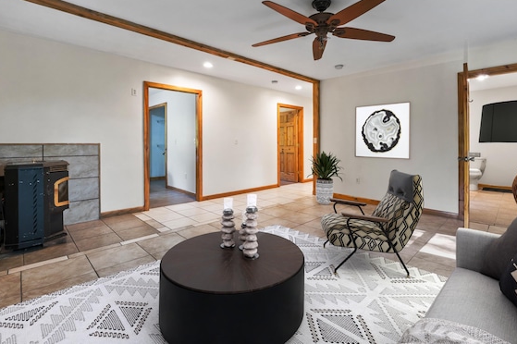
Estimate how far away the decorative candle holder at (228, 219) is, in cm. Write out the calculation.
Endpoints: (229, 197), (227, 248)
Actual size: about 37.1 cm
Size in the image = sqrt((229 - 227)^2 + (248 - 197)^2) = 51 px
Focal length: about 270 px
Distance = focal length * actual size / size in the image = 270 * 37.1 / 51 = 196.4 cm
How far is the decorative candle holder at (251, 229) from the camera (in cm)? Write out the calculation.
Endpoints: (249, 206), (250, 258)
Actual size: about 35.4 cm
Size in the image = sqrt((250 - 249)^2 + (258 - 206)^2) = 52 px
Distance = focal length * actual size / size in the image = 270 * 35.4 / 52 = 183.8 cm
